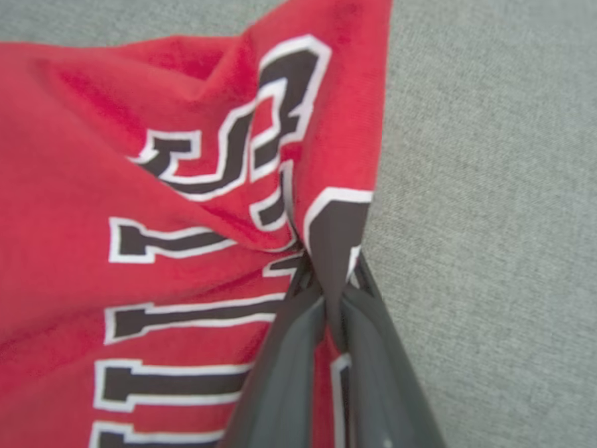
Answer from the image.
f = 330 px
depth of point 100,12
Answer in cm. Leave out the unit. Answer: 12.8
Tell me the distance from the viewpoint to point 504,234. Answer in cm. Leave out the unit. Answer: 12.6
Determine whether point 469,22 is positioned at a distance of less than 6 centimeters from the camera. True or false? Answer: false
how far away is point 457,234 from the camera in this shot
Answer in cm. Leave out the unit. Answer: 12.3
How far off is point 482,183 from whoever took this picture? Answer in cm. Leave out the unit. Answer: 13.0
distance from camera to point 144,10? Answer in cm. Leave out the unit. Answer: 13.1
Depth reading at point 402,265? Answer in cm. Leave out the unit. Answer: 11.9
